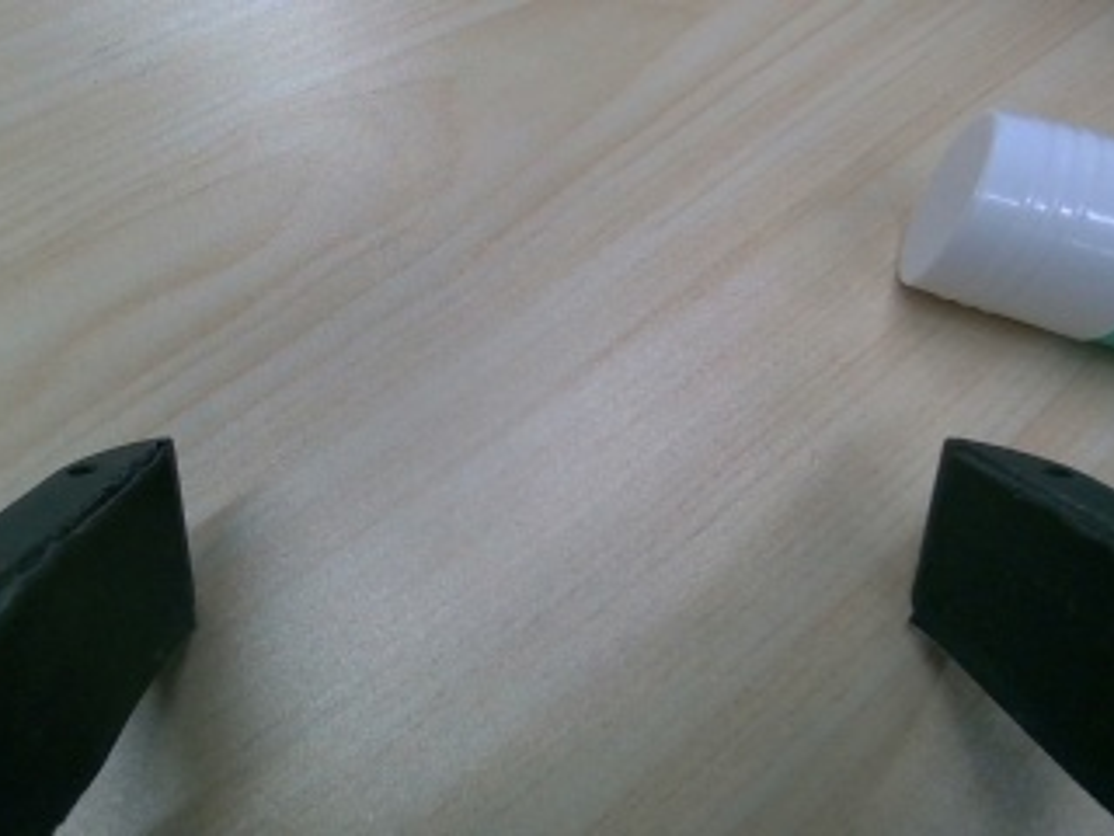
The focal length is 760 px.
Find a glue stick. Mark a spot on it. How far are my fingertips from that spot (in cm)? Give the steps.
Where the fingertips would meet: at (538, 468), depth ≈ 11.4 cm
Glue stick: at (1067, 245), depth ≈ 9.8 cm
Ahead = object depth − fingertip depth = 9.8 − 11.4 = -1.6 cm
Right of the fingertips ≈ 6.8 cm
Down from the fingertips ≈ -3.0 cm
Distance = √(ahead² + right² + down²) = √((-1.6)² + 6.8² + (-3.0)²) = 7.6 cm
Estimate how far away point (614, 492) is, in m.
0.106
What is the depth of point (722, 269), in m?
0.123
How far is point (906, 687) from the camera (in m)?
0.094
